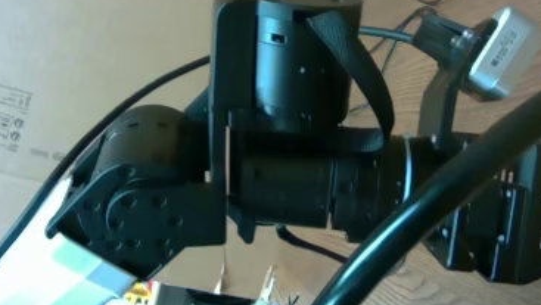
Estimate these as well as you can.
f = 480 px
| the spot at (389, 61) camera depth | 29.6 inches |
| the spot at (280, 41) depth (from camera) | 8.1 inches |
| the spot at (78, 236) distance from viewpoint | 9.4 inches |
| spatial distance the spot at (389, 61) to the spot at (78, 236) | 24.2 inches |
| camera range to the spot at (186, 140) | 9.8 inches |
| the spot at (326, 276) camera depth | 30.6 inches |
